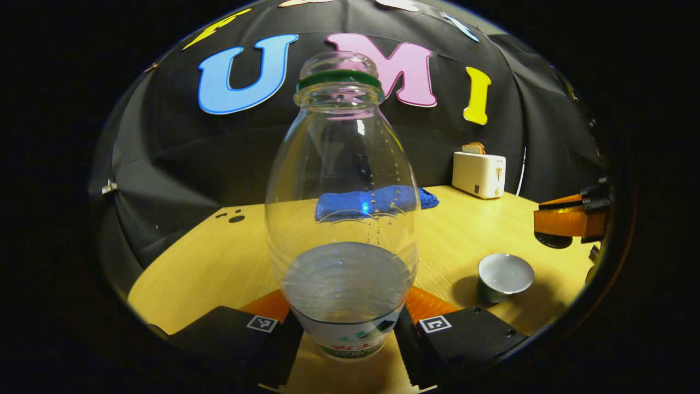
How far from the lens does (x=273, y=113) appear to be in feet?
1.293

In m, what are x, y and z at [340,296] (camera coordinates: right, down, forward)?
(-0.005, 0.051, 0.070)

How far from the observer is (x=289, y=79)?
0.351 meters

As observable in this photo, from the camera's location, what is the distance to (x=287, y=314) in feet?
0.250

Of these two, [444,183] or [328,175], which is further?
[444,183]

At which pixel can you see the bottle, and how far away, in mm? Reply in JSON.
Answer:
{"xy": [343, 219], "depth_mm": 78}

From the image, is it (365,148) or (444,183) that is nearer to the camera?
(365,148)

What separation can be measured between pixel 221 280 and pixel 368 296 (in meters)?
0.258

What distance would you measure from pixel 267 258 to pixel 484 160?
662mm

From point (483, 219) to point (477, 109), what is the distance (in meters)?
0.538

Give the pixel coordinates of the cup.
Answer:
(504, 276)

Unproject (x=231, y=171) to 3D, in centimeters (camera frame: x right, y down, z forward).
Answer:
(-37.0, -10.0, 44.8)

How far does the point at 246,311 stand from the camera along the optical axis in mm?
69

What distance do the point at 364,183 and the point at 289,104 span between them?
1.503ft

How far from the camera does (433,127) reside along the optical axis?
511mm

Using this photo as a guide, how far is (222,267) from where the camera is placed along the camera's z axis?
22.1 cm

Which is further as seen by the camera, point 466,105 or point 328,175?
point 466,105

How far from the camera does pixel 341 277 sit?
7.2cm

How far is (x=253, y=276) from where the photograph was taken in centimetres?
21.4
